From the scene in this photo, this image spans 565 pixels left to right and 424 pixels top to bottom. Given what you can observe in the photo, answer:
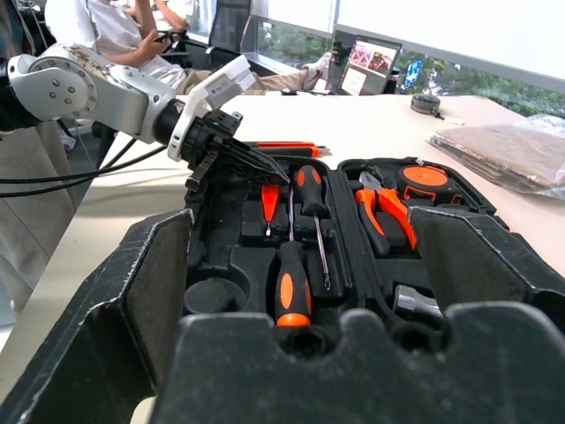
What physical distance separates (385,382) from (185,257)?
66mm

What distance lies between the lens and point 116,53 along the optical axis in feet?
4.213

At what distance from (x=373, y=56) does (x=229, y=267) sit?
3.120ft

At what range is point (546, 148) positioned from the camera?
477mm

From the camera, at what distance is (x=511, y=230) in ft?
1.222

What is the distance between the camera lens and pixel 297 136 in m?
0.558

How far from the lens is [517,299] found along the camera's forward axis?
6.0 cm

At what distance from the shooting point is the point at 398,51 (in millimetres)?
935

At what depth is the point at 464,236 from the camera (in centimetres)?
7.5

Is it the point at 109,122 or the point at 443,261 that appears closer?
the point at 443,261

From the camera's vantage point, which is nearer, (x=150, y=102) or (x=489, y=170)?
(x=150, y=102)

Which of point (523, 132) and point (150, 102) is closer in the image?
point (150, 102)

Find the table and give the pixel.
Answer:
[362, 128]

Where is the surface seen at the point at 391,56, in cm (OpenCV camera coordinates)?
(31.3, -41.7, 95.4)

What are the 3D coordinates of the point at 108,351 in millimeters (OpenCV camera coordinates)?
(-29, 24, 59)

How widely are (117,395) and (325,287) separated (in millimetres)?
208

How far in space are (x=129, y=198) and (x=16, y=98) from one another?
0.129 m

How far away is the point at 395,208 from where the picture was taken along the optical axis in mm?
332
